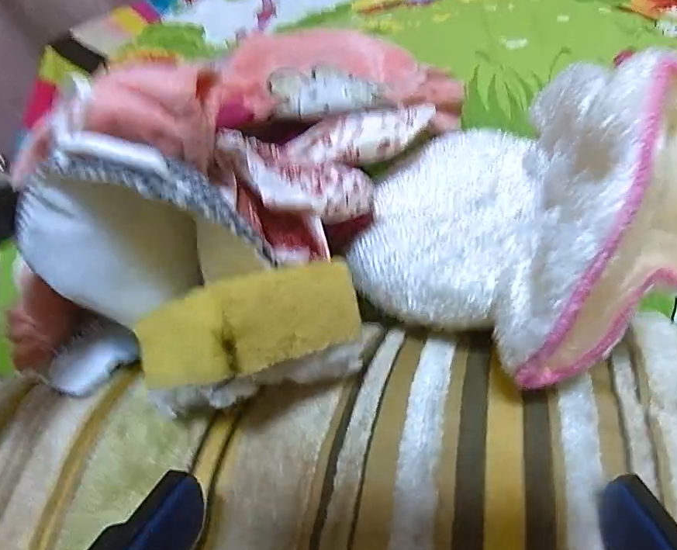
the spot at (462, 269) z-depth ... 14 cm.
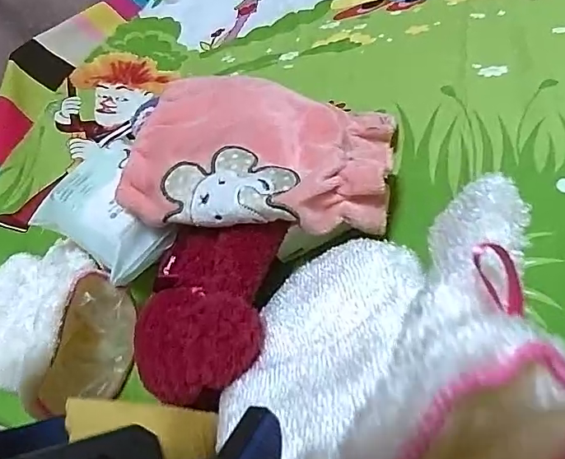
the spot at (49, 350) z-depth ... 25 cm.
